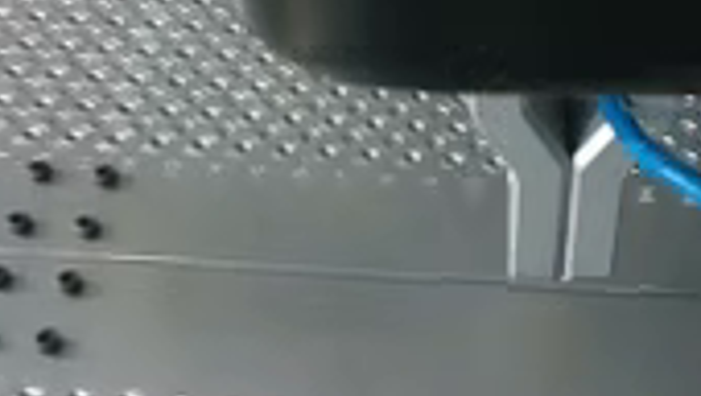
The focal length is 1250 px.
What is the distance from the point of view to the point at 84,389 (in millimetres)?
515

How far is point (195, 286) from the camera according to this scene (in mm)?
546

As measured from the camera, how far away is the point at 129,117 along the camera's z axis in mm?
612

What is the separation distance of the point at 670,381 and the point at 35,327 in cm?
26.3

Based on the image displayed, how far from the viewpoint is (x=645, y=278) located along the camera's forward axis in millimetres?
536

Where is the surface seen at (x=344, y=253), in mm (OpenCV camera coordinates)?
(-3, 24, 553)

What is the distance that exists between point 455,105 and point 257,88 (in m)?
0.10

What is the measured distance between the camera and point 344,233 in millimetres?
561

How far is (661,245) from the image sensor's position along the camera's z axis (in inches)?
21.56

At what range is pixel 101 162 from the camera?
1.951ft

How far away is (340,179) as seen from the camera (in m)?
0.58

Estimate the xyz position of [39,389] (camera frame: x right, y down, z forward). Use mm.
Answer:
(-124, 77, 518)

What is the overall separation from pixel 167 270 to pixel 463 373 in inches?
5.43

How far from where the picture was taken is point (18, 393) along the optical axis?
0.52 m

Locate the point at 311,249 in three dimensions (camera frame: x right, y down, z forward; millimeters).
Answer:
(-17, 23, 556)

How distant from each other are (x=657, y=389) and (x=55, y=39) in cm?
34.9
